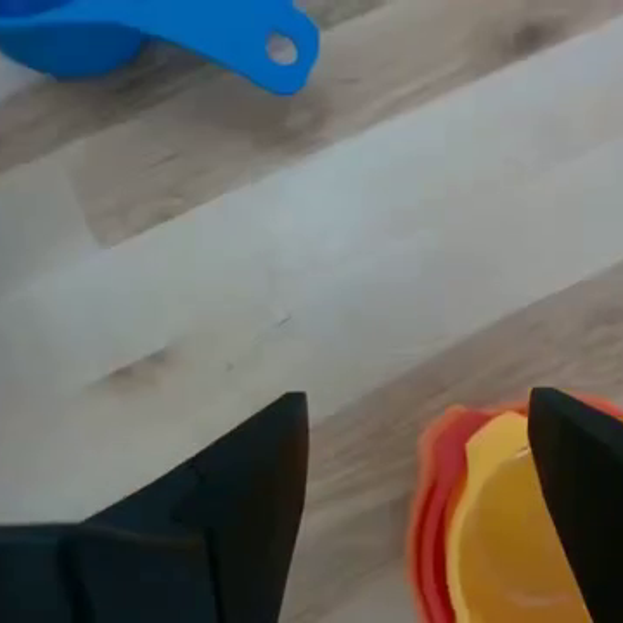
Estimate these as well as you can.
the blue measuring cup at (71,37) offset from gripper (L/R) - 106 mm left
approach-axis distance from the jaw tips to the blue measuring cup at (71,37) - 103 mm
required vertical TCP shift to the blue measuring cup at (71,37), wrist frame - 79 mm up
